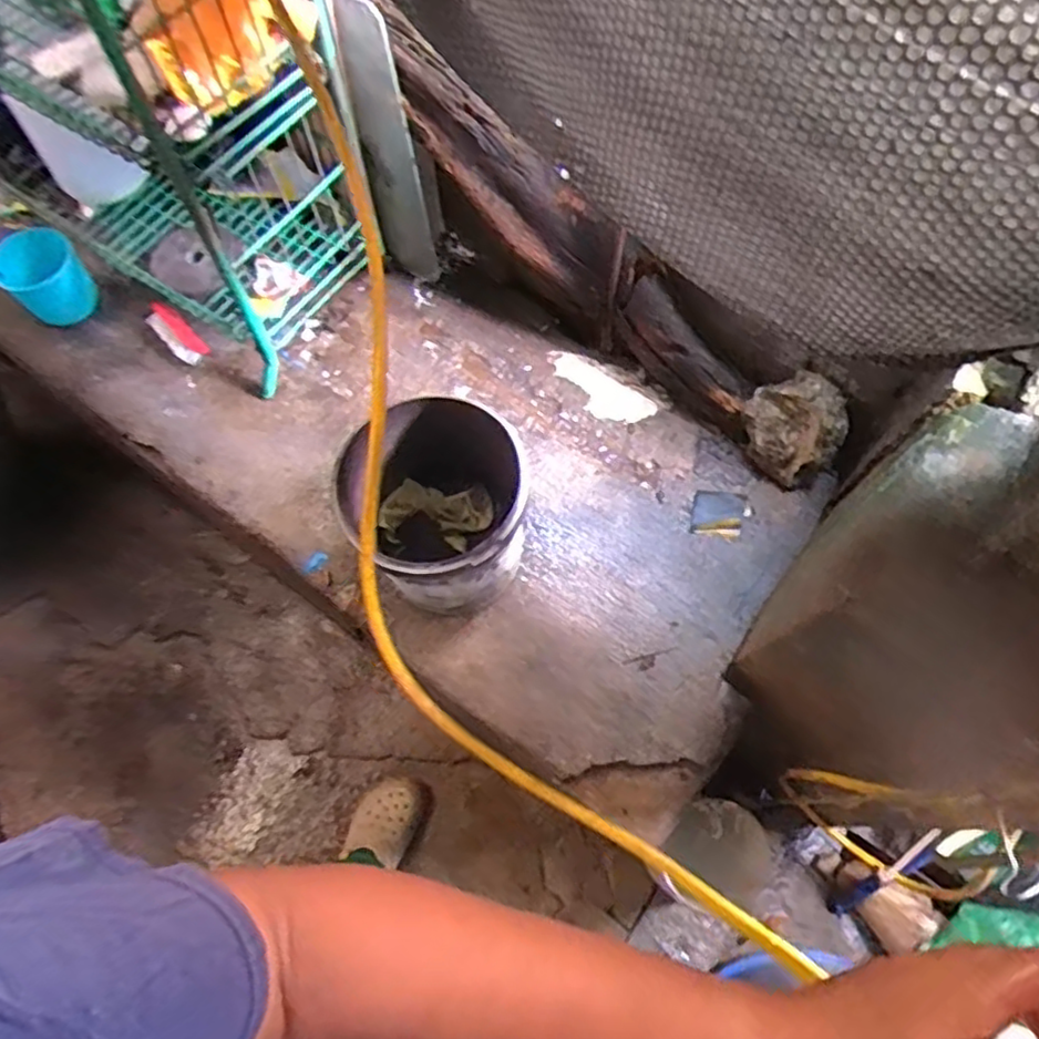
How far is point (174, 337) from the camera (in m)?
1.20
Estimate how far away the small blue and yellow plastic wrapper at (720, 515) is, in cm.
106.4
